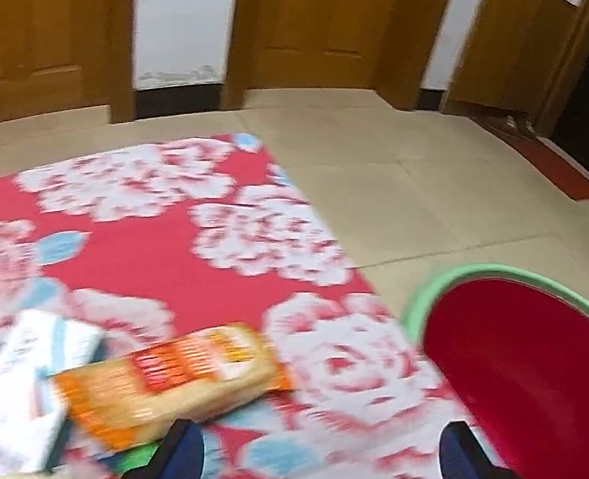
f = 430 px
the spot at x=264, y=128 distance from viewpoint: 5.4 feet.
estimated depth of the spot at x=511, y=315: 1.2 feet.
deeper of the spot at x=31, y=118 and the spot at x=451, y=124: The spot at x=451, y=124.
